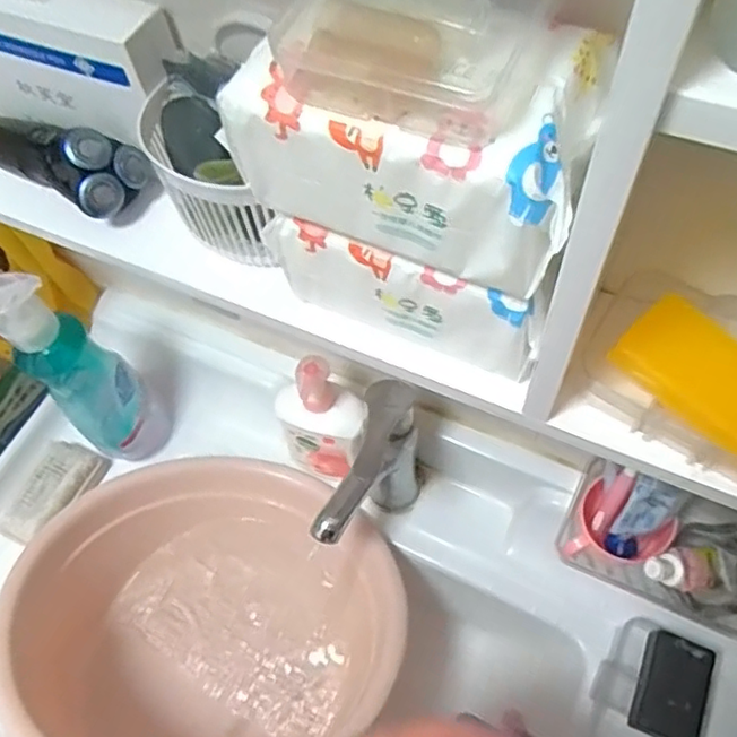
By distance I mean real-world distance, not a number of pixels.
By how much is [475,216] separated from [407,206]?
0.108 feet

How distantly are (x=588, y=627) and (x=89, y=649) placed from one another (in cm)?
49.8

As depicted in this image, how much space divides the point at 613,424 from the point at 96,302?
656 mm

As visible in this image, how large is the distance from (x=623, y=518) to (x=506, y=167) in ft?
1.33

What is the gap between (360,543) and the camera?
73.1 cm

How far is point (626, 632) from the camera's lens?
2.211 ft

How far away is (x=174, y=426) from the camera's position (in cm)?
83.3

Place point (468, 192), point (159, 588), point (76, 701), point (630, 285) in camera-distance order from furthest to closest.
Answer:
point (159, 588) → point (76, 701) → point (630, 285) → point (468, 192)

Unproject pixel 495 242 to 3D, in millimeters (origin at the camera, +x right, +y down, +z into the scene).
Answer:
(56, -55, 307)

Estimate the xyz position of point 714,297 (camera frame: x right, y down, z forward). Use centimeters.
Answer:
(20.3, -4.1, 41.0)

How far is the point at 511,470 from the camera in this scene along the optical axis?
0.73 meters

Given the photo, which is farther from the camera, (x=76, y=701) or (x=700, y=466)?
(x=76, y=701)

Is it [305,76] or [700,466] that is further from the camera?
[700,466]

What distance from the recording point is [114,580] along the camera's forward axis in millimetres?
744

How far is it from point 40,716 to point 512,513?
0.50m

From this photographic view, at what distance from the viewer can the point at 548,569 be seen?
0.71 metres

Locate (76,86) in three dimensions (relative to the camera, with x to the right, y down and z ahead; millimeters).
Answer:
(-196, -189, 470)

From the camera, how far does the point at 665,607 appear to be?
63.3cm

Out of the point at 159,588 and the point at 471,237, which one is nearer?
the point at 471,237

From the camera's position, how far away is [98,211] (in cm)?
47.4

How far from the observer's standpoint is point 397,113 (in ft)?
0.93

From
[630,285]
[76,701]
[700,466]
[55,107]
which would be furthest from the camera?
[76,701]

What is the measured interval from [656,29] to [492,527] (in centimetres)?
60.8
